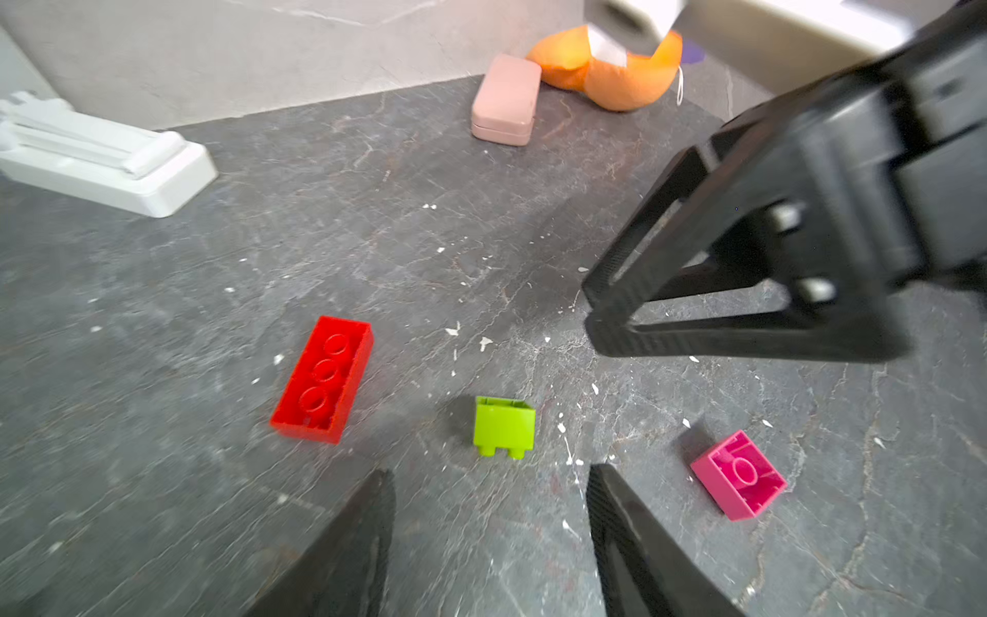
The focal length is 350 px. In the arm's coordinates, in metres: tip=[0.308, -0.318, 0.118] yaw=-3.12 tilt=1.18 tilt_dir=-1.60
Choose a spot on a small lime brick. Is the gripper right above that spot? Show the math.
Small lime brick: pixel (504, 425)
Where the gripper would land: (468, 544)
Error right in the image ≈ 0.016 m
Error up in the image ≈ 0.047 m
Image right, in the arm's axes = (cos(yaw), sin(yaw)) = (cos(-3.12), sin(-3.12)) = (-1.000, -0.022)
Image up, in the arm's axes = (-sin(yaw), cos(yaw)) = (0.022, -1.000)
Move = error right × image right + error up × image up = 0.016 × (-1.000, -0.022) + 0.047 × (0.022, -1.000) = (-0.015, -0.047) m
Target = tip + move = (0.308, -0.318) + (-0.015, -0.047) = (0.293, -0.365) m
Length of the move = √((-0.015)² + (-0.047)²) = 0.049 m
Lined up (within 0.02 m)? 0.049 ≥ 0.02, so no
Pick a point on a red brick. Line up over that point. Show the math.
Red brick: pixel (322, 381)
Where the gripper would land: (468, 544)
Error right in the image ≈ -0.087 m
Error up in the image ≈ 0.068 m
Image right, in the arm's axes = (cos(yaw), sin(yaw)) = (cos(-3.12), sin(-3.12)) = (-1.000, -0.022)
Image up, in the arm's axes = (-sin(yaw), cos(yaw)) = (0.022, -1.000)
Move = error right × image right + error up × image up = -0.087 × (-1.000, -0.022) + 0.068 × (0.022, -1.000) = (0.088, -0.066) m
Target = tip + move = (0.308, -0.318) + (0.088, -0.066) = (0.396, -0.384) m
Length of the move = √(0.088² + (-0.066)²) = 0.110 m
Lined up before the move (within 0.02 m)? 0.110 ≥ 0.02, so no
